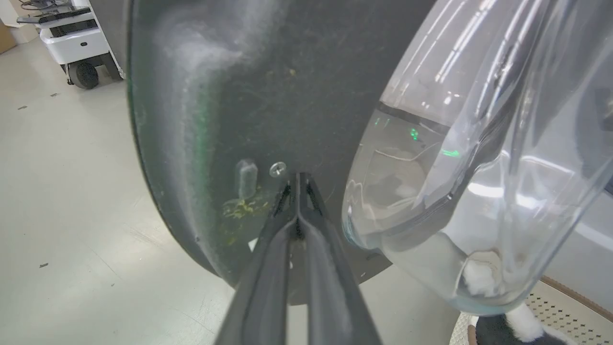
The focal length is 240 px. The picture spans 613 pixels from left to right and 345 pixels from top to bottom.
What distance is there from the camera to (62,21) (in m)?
0.955

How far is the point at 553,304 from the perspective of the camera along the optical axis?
0.405 metres

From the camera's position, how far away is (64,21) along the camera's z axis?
95.0cm

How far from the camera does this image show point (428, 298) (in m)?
0.538

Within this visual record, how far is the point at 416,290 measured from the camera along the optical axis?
554 mm

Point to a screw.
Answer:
(278, 168)

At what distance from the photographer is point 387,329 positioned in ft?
1.626

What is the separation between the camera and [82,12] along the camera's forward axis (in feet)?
3.203
